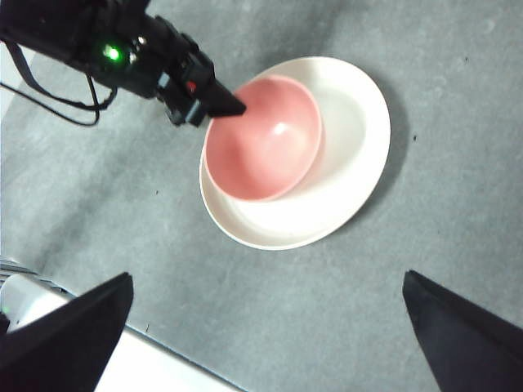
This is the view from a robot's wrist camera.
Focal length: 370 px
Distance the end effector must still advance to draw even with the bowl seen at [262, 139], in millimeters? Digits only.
282

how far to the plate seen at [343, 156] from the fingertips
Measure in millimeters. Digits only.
245

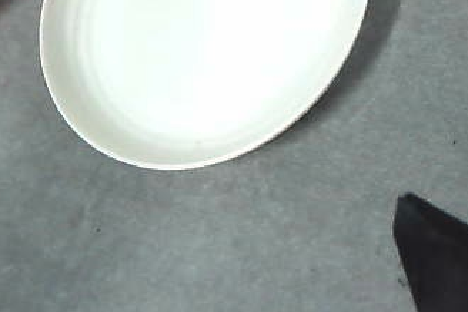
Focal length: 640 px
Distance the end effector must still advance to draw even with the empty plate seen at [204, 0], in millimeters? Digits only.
257

